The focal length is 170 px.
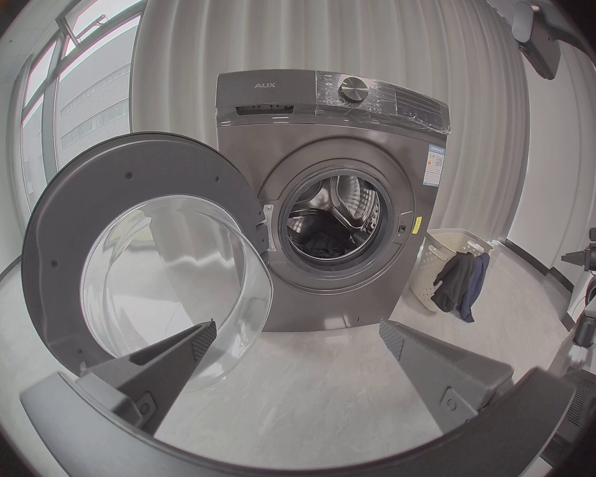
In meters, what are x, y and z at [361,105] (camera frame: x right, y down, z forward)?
(0.137, -0.282, 0.300)

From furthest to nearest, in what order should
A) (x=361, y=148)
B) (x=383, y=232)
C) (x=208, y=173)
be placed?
(x=383, y=232) → (x=361, y=148) → (x=208, y=173)

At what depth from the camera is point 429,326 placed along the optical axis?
0.642m

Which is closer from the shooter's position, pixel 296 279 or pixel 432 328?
pixel 296 279

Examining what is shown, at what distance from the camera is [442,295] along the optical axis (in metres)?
0.583

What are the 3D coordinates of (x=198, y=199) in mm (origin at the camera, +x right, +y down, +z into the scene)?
(-146, -57, 229)

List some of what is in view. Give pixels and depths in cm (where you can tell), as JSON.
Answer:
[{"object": "window", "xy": [75, 92]}, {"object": "drum", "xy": [322, 236], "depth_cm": 71.2}]

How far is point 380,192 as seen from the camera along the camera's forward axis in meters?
0.410

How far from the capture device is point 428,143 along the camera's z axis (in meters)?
0.347

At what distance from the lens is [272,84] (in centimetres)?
27.5

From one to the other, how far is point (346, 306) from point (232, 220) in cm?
49.9

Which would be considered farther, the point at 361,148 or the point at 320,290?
the point at 320,290

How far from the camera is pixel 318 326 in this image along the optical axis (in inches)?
25.11

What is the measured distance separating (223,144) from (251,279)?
29.2 centimetres

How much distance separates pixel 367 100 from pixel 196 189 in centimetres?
38.1

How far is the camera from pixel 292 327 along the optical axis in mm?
631

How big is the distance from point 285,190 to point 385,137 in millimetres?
267

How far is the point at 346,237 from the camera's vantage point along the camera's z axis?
2.416ft
